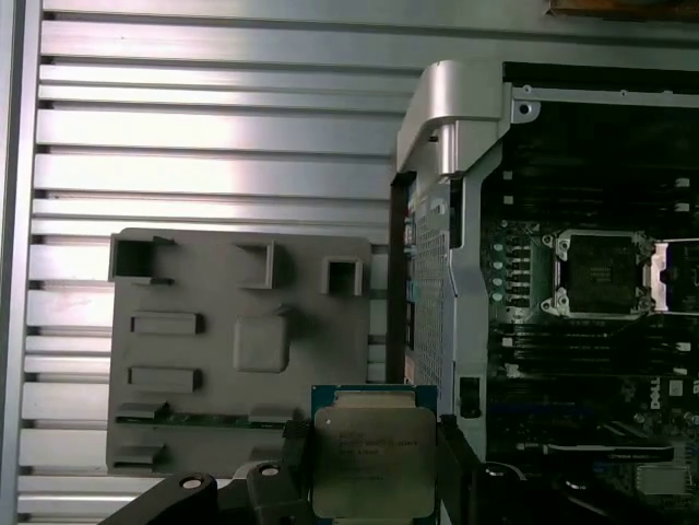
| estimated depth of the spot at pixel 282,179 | 384 millimeters |
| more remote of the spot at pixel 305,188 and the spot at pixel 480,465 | the spot at pixel 305,188 |
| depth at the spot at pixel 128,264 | 350 millimeters |
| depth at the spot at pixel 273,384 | 370 millimeters |
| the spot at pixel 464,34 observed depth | 394 millimeters |
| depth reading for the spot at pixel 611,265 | 365 millimeters |
